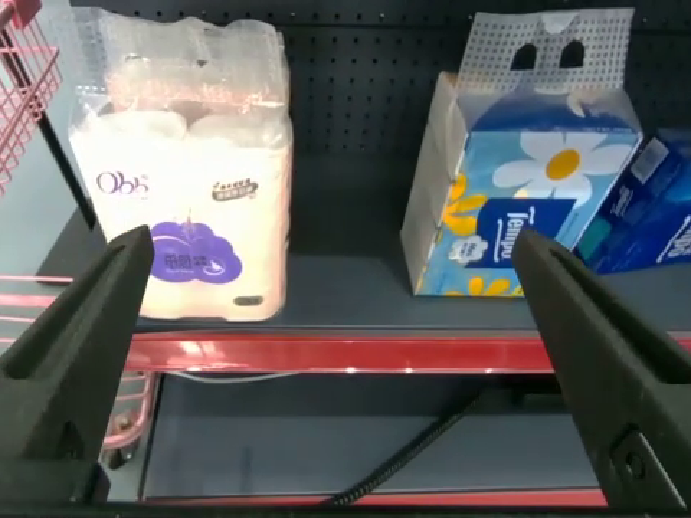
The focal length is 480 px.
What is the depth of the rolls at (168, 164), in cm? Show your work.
Real size ≈ 15.6 cm
Edges: (77, 161), (291, 169)
Size in the image = sqrt((291 - 77)^2 + (169 - 161)^2) = 214 px
Distance from the camera = focal length * real size / size in the image = 480 * 15.6 / 214 = 35.0 cm
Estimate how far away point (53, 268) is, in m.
1.125
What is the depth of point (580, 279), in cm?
10.8
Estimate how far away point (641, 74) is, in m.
0.551
